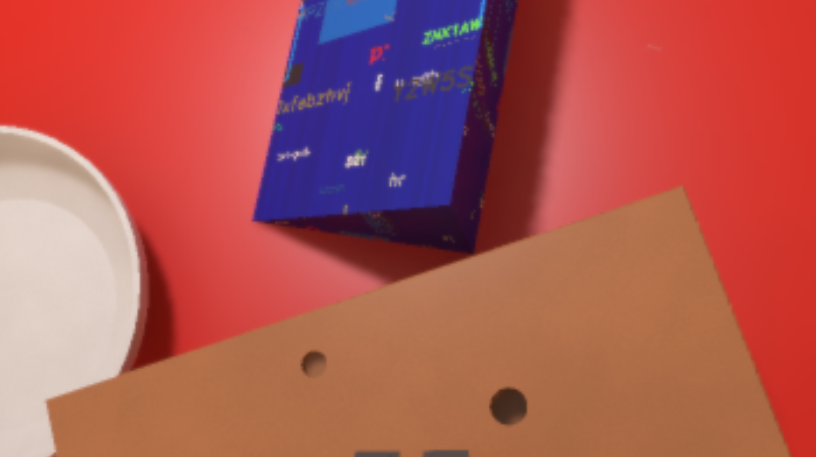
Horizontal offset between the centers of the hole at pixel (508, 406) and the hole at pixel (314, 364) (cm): 4.7 centimetres
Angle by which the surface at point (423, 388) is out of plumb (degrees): 90°
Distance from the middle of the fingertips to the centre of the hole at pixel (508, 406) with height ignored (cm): 2.4 centimetres
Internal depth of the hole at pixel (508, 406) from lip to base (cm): 1.1 centimetres
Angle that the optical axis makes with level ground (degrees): 74°
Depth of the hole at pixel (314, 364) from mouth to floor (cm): 0.4 centimetres
